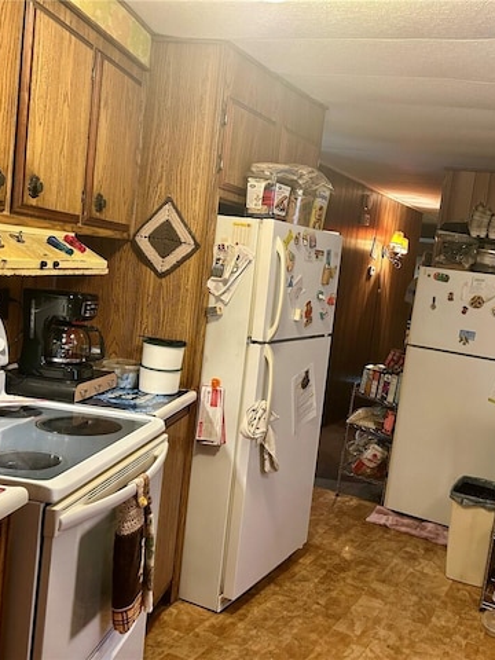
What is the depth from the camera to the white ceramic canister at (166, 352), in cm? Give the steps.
Edges: (141, 354), (184, 354)
Actual size across the line of sight ≈ 15.5 cm
Size in pixels = 184 - 141 = 43 px
Focal length ≈ 670 px
Depth = focal length × actual size / size in pixels = 670 × 15.5 / 43 = 241.5 cm
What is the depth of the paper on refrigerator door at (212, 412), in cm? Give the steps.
Edges: (213, 377), (211, 446)
Actual size across the line of sight ≈ 26.2 cm
Size in pixels = √((213 - 211)² + (446 - 377)²) = 69 px
Depth = focal length × actual size / size in pixels = 670 × 26.2 / 69 = 254.4 cm
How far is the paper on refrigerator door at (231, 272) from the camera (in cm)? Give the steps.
Edges: (236, 244), (223, 303)
Actual size across the line of sight ≈ 22.8 cm
Size in pixels = √((236 - 223)² + (303 - 244)²) = 60 px
Depth = focal length × actual size / size in pixels = 670 × 22.8 / 60 = 254.6 cm
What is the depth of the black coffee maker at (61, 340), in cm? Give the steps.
Edges: (61, 290), (61, 379)
Actual size across the line of sight ≈ 29.8 cm
Size in pixels = 379 - 290 = 89 px
Depth = focal length × actual size / size in pixels = 670 × 29.8 / 89 = 224.3 cm
